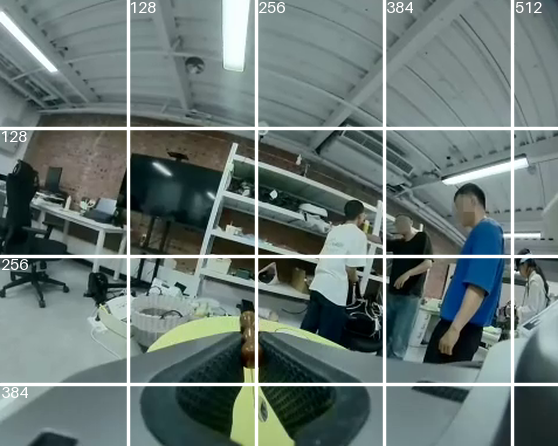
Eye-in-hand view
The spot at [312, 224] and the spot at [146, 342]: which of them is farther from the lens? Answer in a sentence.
Checking the spot at [312, 224] against the spot at [146, 342], the farther from the camera turns out to be the spot at [312, 224].
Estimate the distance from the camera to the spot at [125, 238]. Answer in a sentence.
Along the camera's viewing axis, the spot at [125, 238] is 1.96 m out.
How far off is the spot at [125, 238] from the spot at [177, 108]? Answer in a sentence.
Measured point to point, the spot at [177, 108] and the spot at [125, 238] are 2.32 m apart.
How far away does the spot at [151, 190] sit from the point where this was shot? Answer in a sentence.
The spot at [151, 190] is at a depth of 1.89 m.
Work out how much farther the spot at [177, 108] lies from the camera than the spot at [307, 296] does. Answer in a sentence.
The distance from the camera to the spot at [177, 108] minus the distance to the spot at [307, 296] comes out to 0.50 m.
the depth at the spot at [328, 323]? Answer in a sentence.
From the viewpoint of this photo, the spot at [328, 323] is 1.34 m away.
